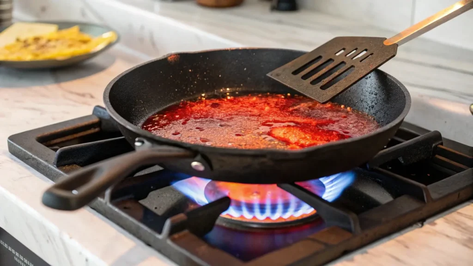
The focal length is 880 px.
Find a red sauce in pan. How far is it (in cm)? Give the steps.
Pixel: (258, 122)
Opposite edges: (145, 122), (376, 122)
Size in pixels = 376 - 145 = 231 px
Physical size ≈ 24.2 cm
Depth = focal length * physical size / size in pixels = 880 * 24.2 / 231 = 92.2 cm
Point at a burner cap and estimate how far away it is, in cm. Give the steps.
Pixel: (262, 203)
Opposite edges: (207, 198), (314, 210)
Size in pixels = sqrt((314 - 207)^2 + (210 - 198)^2) = 108 px
Physical size ≈ 9.9 cm
Depth = focal length * physical size / size in pixels = 880 * 9.9 / 108 = 80.7 cm
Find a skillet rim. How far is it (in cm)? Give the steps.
Pixel: (242, 151)
Opposite edges: (107, 111), (398, 123)
Size in pixels = sqrt((398 - 107)^2 + (123 - 111)^2) = 291 px
Physical size ≈ 24.2 cm
Depth = focal length * physical size / size in pixels = 880 * 24.2 / 291 = 73.2 cm
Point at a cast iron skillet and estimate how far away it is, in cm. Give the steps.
Pixel: (224, 162)
Opposite edges: (45, 193), (409, 105)
Size in pixels = sqrt((409 - 45)^2 + (193 - 105)^2) = 374 px
Physical size ≈ 33.0 cm
Depth = focal length * physical size / size in pixels = 880 * 33.0 / 374 = 77.6 cm
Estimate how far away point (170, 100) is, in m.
0.998
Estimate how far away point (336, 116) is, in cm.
94.3
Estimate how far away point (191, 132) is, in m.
0.888
